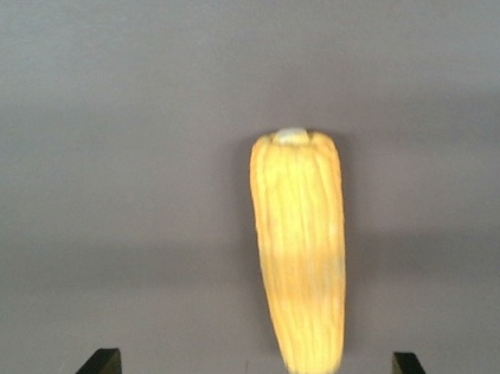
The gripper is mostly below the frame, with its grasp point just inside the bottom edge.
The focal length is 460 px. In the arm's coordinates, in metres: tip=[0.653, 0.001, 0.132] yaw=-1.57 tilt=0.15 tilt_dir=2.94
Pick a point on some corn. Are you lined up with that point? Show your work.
Corn: at (301, 246)
Spot straight below the gripper: (274, 260)
Error right in the image ≈ 0.015 m
Error up in the image ≈ 0.010 m
Image right, in the arm's axes = (cos(yaw), sin(yaw)) = (cos(-1.57), sin(-1.57)) = (0.001, -1.000)
Image up, in the arm's axes = (-sin(yaw), cos(yaw)) = (1.000, 0.001)
Move = error right × image right + error up × image up = 0.015 × (0.001, -1.000) + 0.010 × (1.000, 0.001) = (0.010, -0.015) m
Target = tip + move = (0.653, 0.001) + (0.010, -0.015) = (0.663, -0.014) m
Length of the move = √(0.010² + (-0.015)²) = 0.018 m
Lined up (within 0.02 m)? 0.018 < 0.02, so yes
